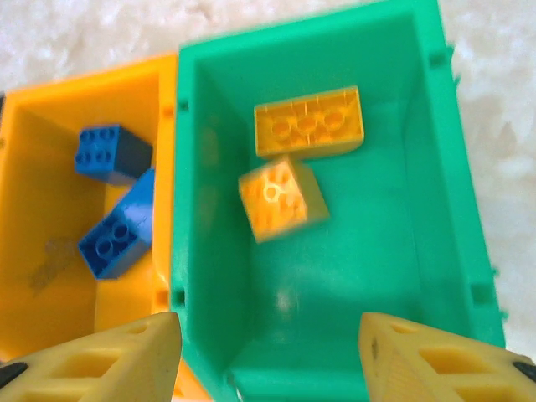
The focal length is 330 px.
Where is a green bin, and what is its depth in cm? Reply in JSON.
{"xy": [270, 310], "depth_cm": 20.1}
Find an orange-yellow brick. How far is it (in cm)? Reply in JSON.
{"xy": [280, 193], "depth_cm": 17.2}
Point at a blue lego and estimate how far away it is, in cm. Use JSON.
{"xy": [112, 155], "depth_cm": 21.4}
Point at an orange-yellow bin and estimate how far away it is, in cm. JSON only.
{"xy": [53, 301], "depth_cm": 20.7}
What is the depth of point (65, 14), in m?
0.323
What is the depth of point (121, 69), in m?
0.178
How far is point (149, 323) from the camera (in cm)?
8.2
